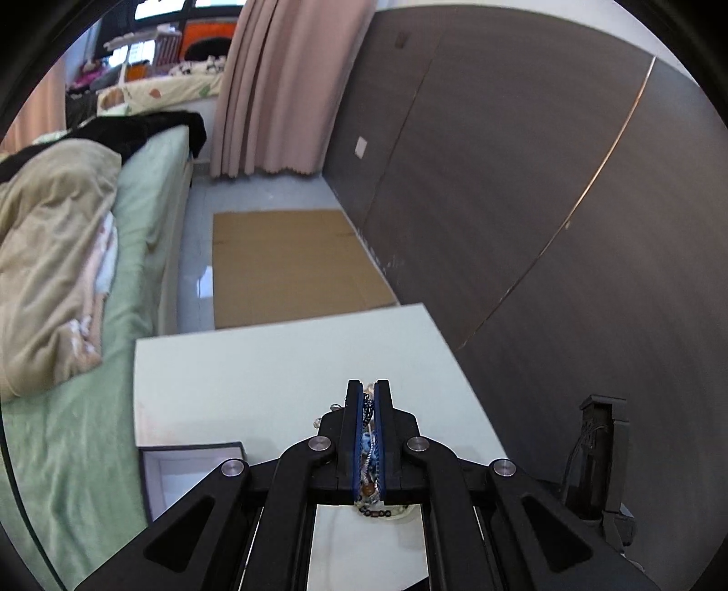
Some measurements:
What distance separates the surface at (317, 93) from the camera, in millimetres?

1118mm

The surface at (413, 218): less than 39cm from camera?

no

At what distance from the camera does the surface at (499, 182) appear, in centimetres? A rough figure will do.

63cm

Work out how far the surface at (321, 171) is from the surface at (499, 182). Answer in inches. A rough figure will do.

53in

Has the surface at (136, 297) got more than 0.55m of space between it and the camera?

no

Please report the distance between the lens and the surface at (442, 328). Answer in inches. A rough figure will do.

36in

